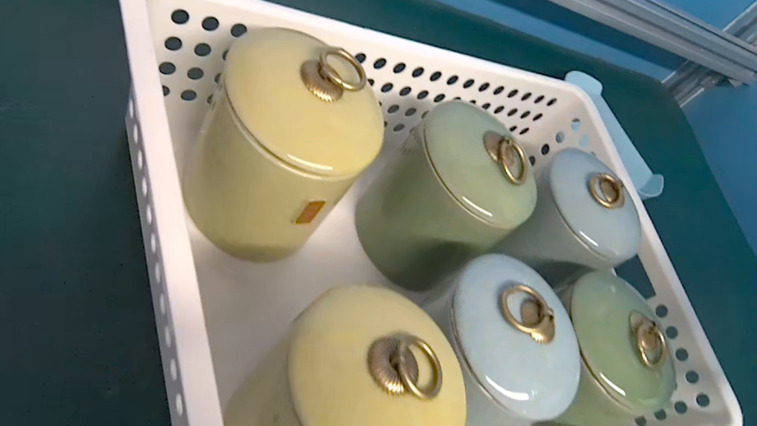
The yellow canister located at (291,131): how long?
The physical length of the yellow canister located at (291,131) comes to roughly 0.107 metres.

Can you tell me which is farther away, the pale blue tea canister located at (499,312) or the green canister located at (450,196)?
Between the pale blue tea canister located at (499,312) and the green canister located at (450,196), the greater distance from the camera belongs to the green canister.

For a two-finger grasp, how wide is the yellow canister located at (291,131)?
The breadth of the yellow canister located at (291,131) is about 0.072 metres.

